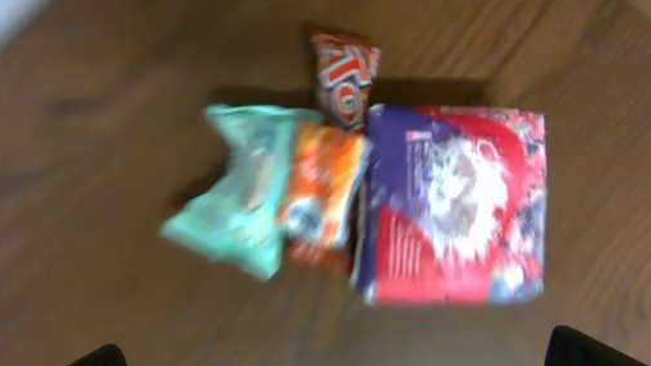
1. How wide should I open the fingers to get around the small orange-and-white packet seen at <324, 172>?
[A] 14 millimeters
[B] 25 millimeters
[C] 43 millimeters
[C] 43 millimeters
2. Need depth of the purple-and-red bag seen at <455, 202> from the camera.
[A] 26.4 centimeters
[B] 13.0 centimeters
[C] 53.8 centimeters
[A] 26.4 centimeters
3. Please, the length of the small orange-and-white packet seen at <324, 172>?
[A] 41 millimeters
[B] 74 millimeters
[B] 74 millimeters
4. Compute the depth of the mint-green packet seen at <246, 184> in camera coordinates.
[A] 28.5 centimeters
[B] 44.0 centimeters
[A] 28.5 centimeters
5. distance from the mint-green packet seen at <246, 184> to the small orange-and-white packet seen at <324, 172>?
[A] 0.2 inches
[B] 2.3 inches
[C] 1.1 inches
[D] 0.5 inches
[B] 2.3 inches
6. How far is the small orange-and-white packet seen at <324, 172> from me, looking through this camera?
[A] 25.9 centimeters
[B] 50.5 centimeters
[A] 25.9 centimeters
